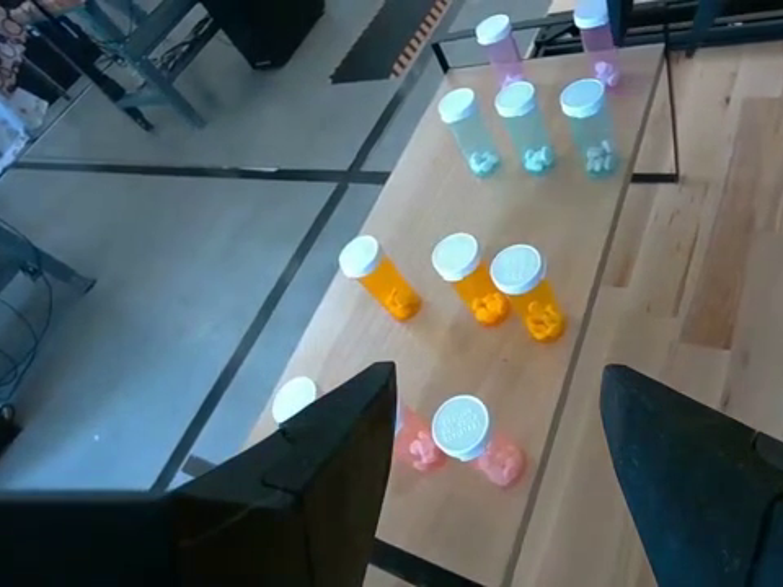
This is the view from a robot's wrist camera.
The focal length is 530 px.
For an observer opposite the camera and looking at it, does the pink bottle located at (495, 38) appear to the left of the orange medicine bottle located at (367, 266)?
yes
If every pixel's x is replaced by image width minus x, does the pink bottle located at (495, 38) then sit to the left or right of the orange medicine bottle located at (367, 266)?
left
